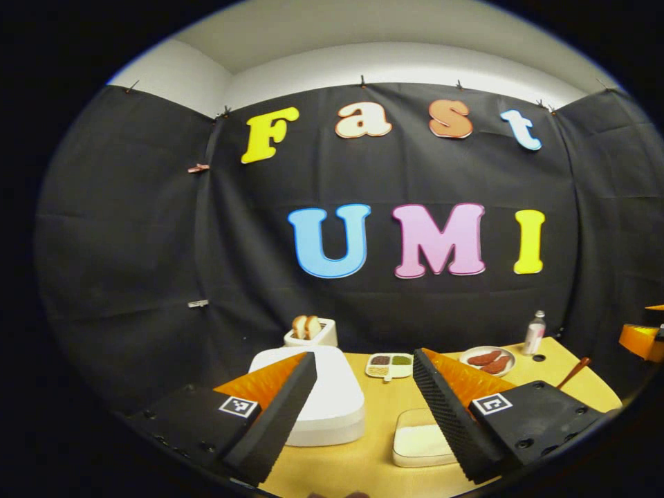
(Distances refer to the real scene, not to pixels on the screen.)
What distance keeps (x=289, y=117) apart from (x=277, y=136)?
0.135 meters

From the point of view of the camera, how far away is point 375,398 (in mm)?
481

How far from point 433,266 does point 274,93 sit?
1283 mm

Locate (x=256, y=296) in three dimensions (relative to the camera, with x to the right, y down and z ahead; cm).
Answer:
(-33.7, 23.4, 92.2)

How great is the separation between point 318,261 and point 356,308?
25.2cm

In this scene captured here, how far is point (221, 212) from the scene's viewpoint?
941 mm

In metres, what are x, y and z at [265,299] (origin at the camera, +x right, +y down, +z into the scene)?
(-0.292, 0.241, 0.902)

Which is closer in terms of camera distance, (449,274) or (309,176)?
(449,274)

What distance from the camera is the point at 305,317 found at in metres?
0.768

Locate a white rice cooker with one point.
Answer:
[329,394]

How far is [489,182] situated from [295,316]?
3.274 feet

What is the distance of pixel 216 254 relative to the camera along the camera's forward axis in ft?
3.119

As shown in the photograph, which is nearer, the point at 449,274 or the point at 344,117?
the point at 449,274

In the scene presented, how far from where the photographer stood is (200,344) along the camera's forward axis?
0.851 m

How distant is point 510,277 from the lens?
632mm

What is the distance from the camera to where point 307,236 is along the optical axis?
0.873 m

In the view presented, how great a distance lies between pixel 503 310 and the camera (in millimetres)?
638
